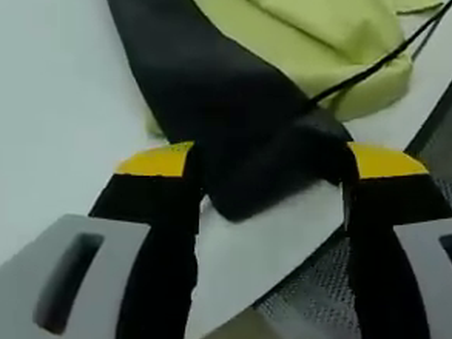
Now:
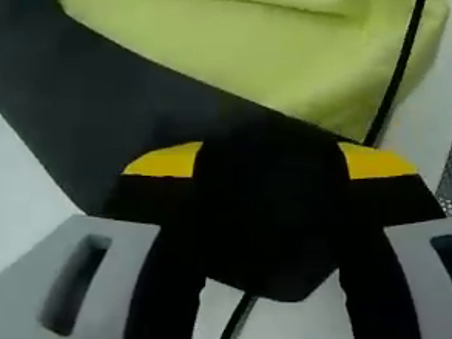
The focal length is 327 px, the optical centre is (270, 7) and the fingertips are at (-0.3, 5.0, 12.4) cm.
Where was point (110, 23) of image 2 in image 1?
[209, 6]
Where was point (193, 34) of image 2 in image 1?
[253, 29]
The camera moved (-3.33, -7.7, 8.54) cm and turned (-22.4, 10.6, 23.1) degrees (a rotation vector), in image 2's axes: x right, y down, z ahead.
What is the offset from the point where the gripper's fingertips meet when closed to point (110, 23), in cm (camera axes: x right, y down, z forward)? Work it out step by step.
In image 1: (209, 6)
Lens distortion: large, but it mostly cancels out here
With the camera's turn undone = (209, 6) rotated by (22.4, -10.6, -23.1) degrees = (115, -88)
Disparity in y = -88 − 23 = -111 px
Pixels from centre = -88 − 7 = -95 px
Depth = (focal length × move down − pixels from centre × move ahead) ÷ disparity = (327 × (-7.7) − (-95) × 8.54) ÷ (-111) = (-2517.9 − (-811.3)) ÷ (-111) = -1706.6 ÷ (-111) = 15.4 cm
Right of the camera ≈ -8.2 cm
Down from the camera ≈ 0.8 cm
Offset = (right, down, depth) − fingertips = (-8.2, 0.8, 15.4) − (-0.3, 5.0, 12.4) = (-7.9, -4.2, 3.0) cm
Between the fingers? no
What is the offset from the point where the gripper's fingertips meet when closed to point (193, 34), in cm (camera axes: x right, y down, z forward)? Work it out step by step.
In image 1: (253, 29)
Lens distortion: small
With the camera's turn undone = (253, 29) rotated by (22.4, -10.6, -23.1) degrees = (174, -82)
Disparity in y = -82 − 34 = -116 px
Pixels from centre = -82 − 7 = -89 px
Depth = (focal length × move down − pixels from centre × move ahead) ÷ disparity = (327 × (-7.7) − (-89) × 8.54) ÷ (-116) = (-2517.9 − (-760.06)) ÷ (-116) = -1757.84 ÷ (-116) = 15.2 cm
Right of the camera = (x − centre x) × depth ÷ focal length = (193 − 270) × 15.2 ÷ 327 = -3.6 cm
Down from the camera = (y − centre y) × depth ÷ focal length = (34 − 7) × 15.2 ÷ 327 = 1.3 cm
Offset = (right, down, depth) − fingertips = (-3.6, 1.3, 15.2) − (-0.3, 5.0, 12.4) = (-3.3, -3.7, 2.8) cm
Between the fingers? no
